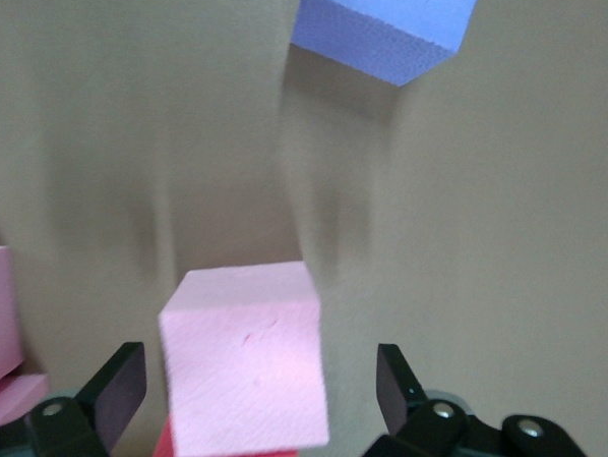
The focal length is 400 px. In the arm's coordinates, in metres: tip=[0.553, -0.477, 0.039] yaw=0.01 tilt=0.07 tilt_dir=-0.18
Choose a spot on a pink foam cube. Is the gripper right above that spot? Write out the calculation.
Pink foam cube: at (244, 353)
Going straight down, the gripper lands at: (261, 366)
Error right in the image ≈ -0.005 m
Error up in the image ≈ 0.019 m
Image right, in the arm's axes = (cos(yaw), sin(yaw)) = (cos(0.01), sin(0.01)) = (1.000, 0.010)
Image up, in the arm's axes = (-sin(yaw), cos(yaw)) = (-0.010, 1.000)
Move = error right × image right + error up × image up = -0.005 × (1.000, 0.010) + 0.019 × (-0.010, 1.000) = (-0.005, 0.019) m
New position = tip + move = (0.553, -0.477) + (-0.005, 0.019) = (0.548, -0.458) m
Distance to move = √((-0.005)² + 0.019²) = 0.01965 m
Lined up (within 0.02 m)? 0.01965 < 0.02, so yes
